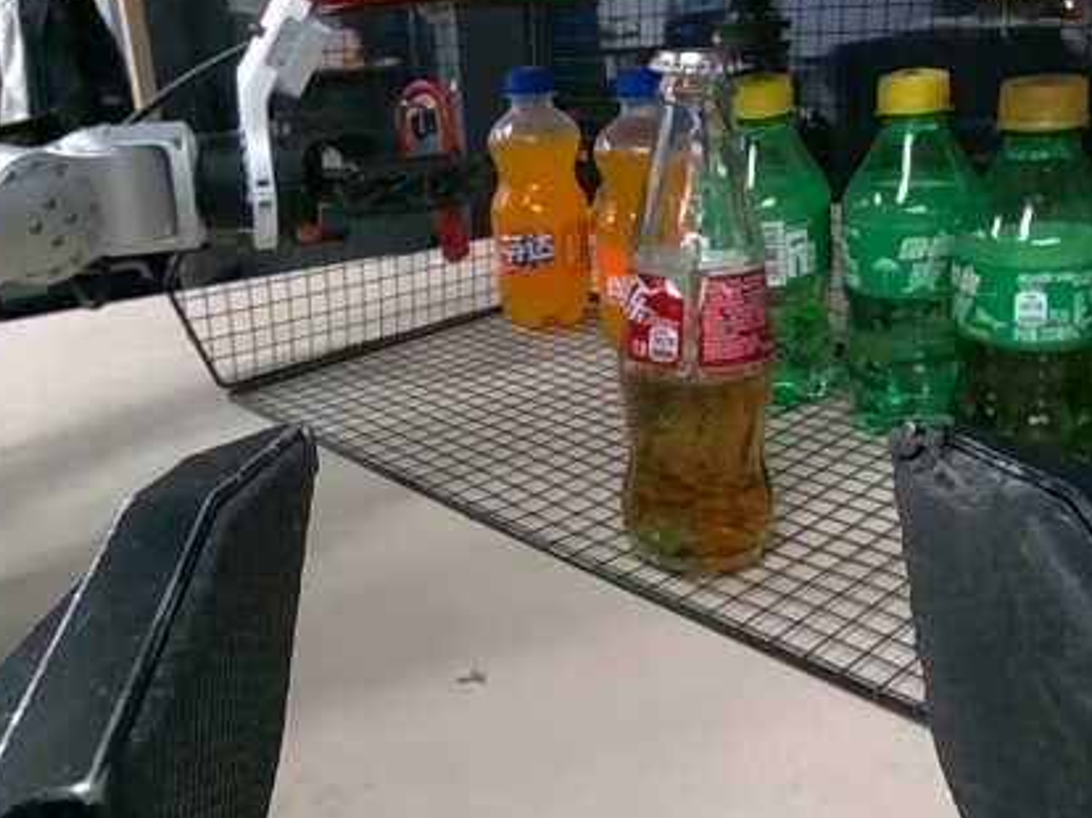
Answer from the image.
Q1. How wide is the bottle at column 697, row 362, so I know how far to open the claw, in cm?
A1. 4.8

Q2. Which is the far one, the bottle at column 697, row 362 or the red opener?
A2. red opener

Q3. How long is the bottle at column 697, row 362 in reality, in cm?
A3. 18.1

